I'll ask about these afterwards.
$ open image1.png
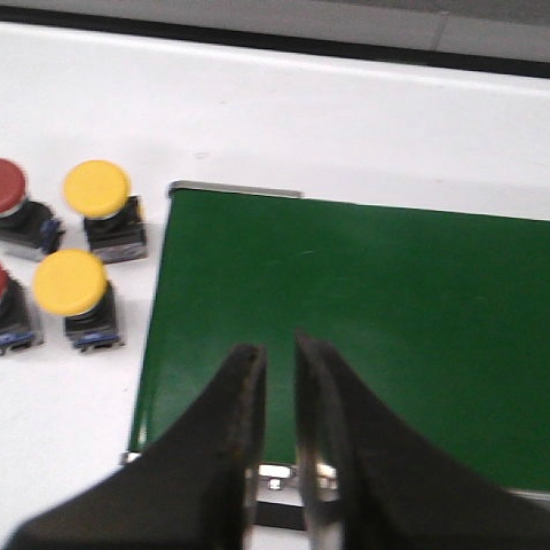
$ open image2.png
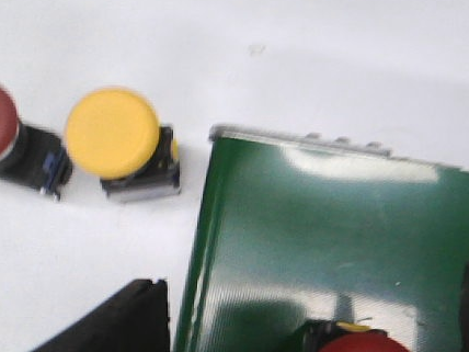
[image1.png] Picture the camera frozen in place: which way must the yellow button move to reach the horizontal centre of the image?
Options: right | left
right
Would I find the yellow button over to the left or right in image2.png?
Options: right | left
left
